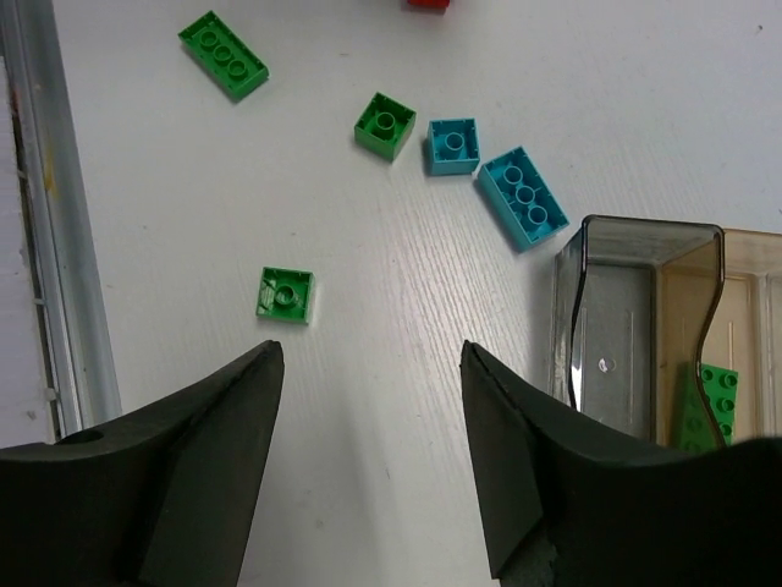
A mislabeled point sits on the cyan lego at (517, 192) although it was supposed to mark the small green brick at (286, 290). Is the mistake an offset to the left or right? Right.
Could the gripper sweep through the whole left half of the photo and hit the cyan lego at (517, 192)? No.
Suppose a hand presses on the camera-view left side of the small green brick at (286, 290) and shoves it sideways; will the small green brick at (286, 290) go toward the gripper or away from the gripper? Toward the gripper.
